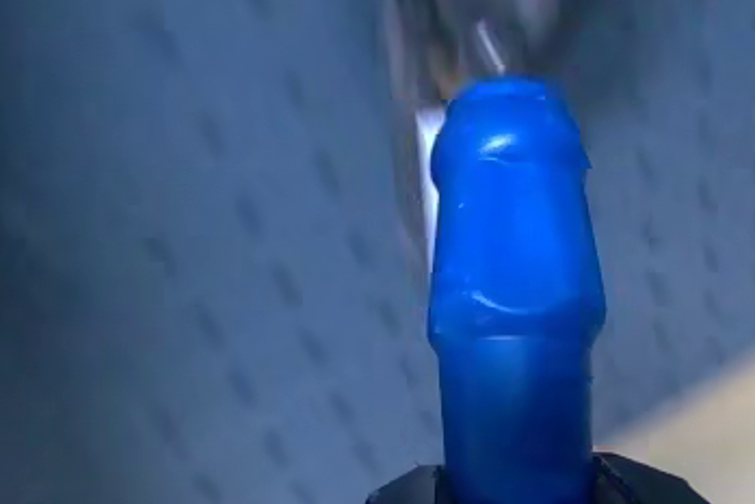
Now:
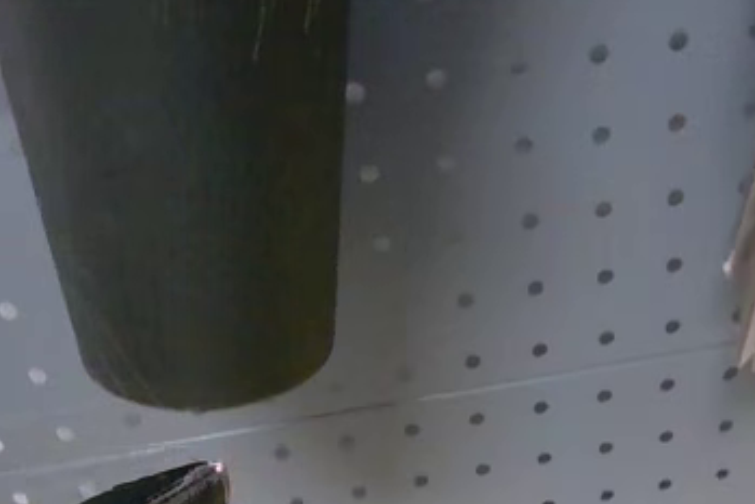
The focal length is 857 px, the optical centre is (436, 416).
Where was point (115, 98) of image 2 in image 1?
out of view
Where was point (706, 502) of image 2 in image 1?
hidden
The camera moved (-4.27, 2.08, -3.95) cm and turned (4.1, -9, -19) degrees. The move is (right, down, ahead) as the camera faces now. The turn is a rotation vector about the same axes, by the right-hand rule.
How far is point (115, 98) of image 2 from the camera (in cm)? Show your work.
Match in image 1: out of view, so can't triangulate
Depth by eye: about 15.4 cm
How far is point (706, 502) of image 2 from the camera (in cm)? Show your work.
Match in image 1: hidden, so can't triangulate
Depth by eye: about 34.1 cm
